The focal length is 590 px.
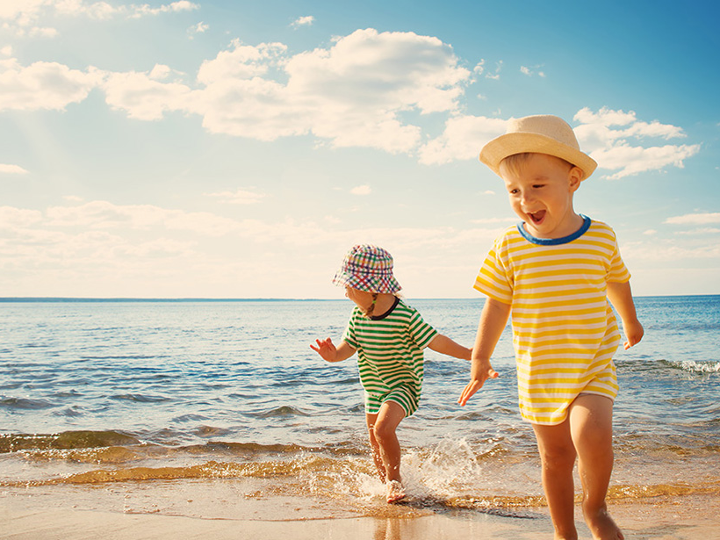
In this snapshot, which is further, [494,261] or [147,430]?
[147,430]

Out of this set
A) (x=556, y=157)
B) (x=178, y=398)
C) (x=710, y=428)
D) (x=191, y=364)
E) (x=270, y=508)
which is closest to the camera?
(x=556, y=157)

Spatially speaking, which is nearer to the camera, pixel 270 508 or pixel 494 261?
pixel 494 261

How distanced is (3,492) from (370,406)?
8.74ft

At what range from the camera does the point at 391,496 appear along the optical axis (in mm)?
3891

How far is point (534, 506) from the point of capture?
3694 millimetres

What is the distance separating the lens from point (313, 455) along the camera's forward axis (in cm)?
556

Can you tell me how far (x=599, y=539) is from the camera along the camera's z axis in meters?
2.34

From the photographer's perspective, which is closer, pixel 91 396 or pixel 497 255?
pixel 497 255

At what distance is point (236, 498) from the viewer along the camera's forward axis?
418 cm

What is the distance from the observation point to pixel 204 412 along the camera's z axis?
25.8ft

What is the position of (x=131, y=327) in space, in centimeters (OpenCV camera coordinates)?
(-1432, 363, 3952)

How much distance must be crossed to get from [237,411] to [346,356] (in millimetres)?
4516

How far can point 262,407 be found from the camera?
27.0ft

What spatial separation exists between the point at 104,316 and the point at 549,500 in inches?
2636

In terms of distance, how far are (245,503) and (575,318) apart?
2691mm

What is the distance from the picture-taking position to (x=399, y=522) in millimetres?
3461

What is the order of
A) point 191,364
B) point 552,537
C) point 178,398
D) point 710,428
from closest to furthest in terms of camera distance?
point 552,537
point 710,428
point 178,398
point 191,364

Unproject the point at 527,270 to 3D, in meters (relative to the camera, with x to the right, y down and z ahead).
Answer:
(0.72, 0.00, 2.48)

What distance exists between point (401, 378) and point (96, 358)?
534 inches

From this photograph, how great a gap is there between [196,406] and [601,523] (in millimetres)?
6882

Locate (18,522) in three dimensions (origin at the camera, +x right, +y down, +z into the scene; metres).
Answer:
(-1.96, 1.46, 3.69)

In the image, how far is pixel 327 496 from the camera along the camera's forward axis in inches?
164
